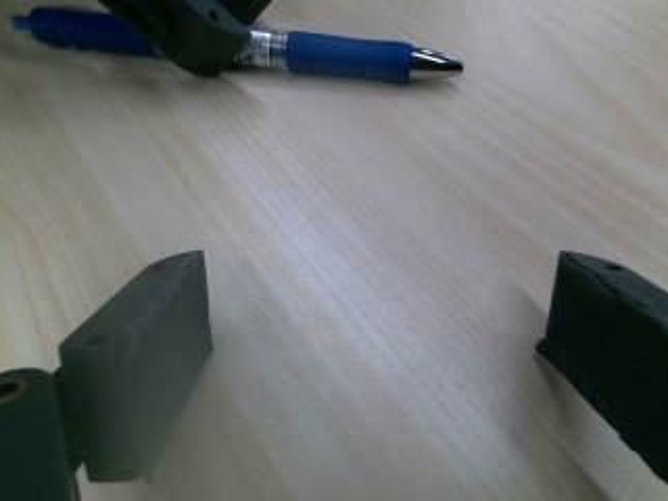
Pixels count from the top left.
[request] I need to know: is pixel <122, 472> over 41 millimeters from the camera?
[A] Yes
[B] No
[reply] A
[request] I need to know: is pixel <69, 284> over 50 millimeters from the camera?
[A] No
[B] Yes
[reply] B
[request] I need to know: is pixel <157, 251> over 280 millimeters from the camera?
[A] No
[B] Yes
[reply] A
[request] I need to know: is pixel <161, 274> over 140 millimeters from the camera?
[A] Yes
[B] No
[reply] B
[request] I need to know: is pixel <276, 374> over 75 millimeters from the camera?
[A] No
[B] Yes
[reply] B
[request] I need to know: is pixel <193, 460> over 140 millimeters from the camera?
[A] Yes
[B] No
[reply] B
